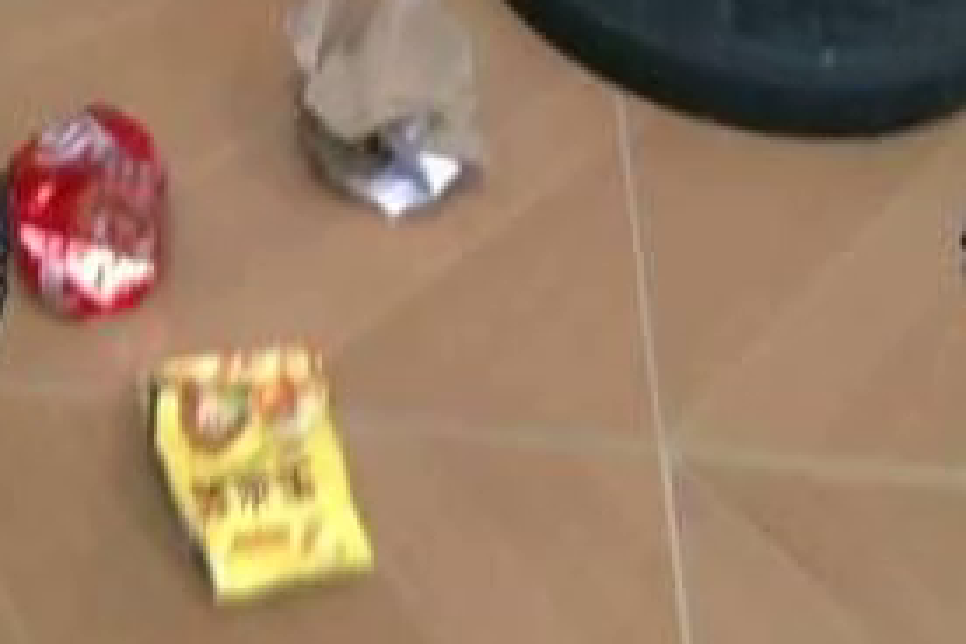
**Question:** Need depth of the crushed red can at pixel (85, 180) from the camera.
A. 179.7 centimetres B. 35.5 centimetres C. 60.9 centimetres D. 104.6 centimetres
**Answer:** C.

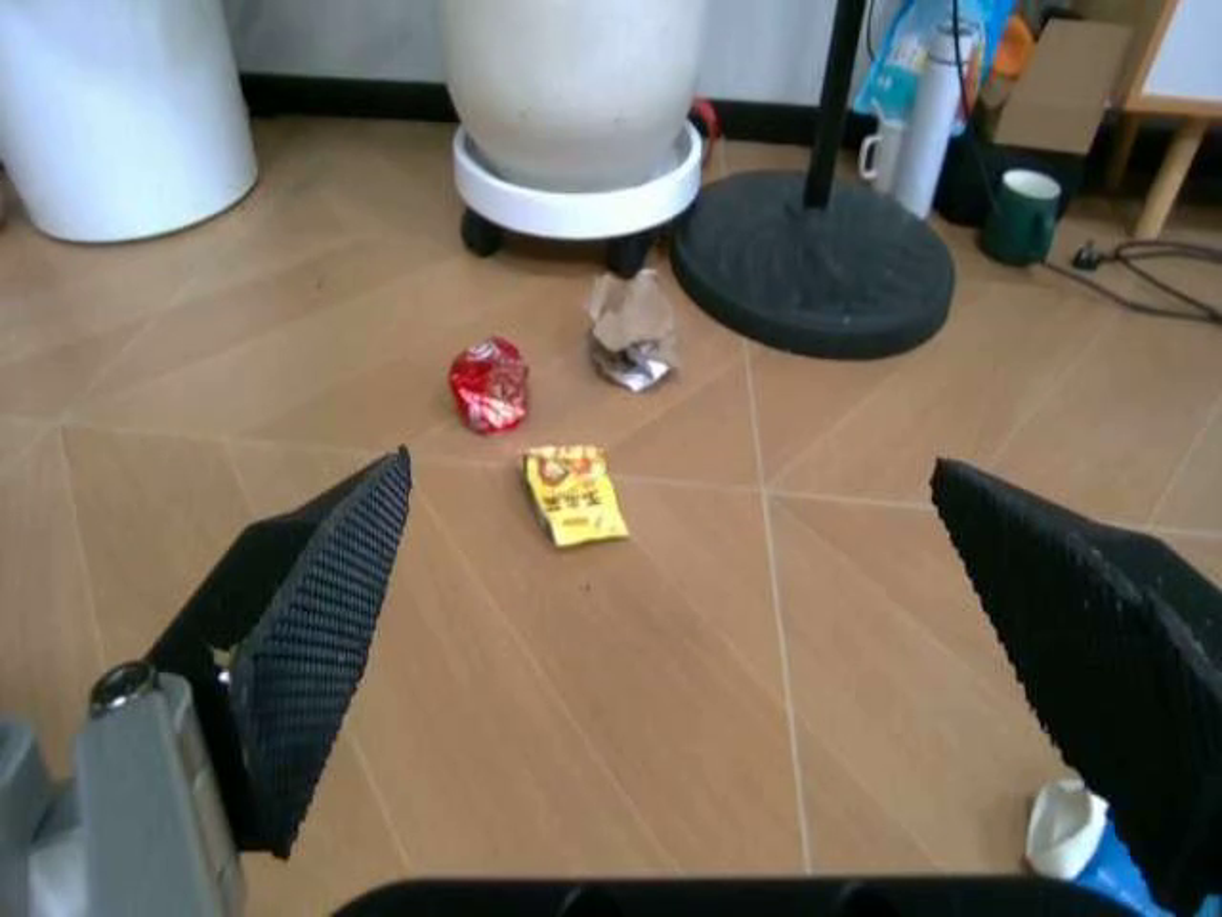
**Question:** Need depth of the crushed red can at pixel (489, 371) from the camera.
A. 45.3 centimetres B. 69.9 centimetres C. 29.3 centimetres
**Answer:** B.

